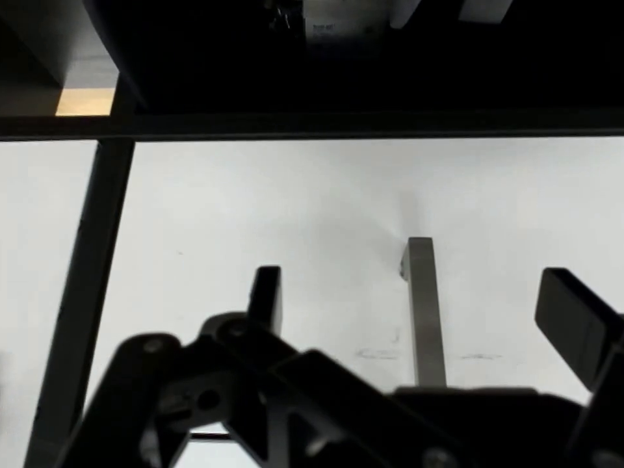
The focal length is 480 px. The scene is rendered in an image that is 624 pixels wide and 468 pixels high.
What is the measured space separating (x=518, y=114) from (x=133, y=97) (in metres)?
0.243

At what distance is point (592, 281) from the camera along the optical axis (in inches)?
9.76

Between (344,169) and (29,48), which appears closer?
(344,169)

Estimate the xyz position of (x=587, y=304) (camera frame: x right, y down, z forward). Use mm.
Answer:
(76, 20, 131)

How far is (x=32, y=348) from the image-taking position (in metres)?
0.252

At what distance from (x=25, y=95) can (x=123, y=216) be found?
1.970ft

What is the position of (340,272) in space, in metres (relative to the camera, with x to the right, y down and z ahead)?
(0.016, 0.021, 0.259)

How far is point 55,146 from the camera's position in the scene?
0.304m

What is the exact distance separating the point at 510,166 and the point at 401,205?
0.071 m

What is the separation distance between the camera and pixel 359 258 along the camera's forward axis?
261 mm

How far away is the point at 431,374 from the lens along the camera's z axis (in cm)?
22.4

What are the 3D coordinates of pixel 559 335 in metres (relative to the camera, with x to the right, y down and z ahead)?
(0.076, 0.031, 0.146)

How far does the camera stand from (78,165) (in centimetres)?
29.7

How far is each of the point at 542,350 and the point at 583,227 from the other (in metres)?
0.076

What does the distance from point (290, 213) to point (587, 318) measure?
0.173 meters

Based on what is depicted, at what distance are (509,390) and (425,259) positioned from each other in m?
0.151

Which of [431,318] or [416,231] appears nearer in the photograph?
[431,318]

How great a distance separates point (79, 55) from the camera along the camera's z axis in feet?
2.462

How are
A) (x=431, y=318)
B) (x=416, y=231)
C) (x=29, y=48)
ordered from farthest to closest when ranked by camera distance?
1. (x=29, y=48)
2. (x=416, y=231)
3. (x=431, y=318)

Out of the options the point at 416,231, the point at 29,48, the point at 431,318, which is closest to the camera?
the point at 431,318

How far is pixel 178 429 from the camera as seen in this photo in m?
0.106

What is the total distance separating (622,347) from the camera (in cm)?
10.3
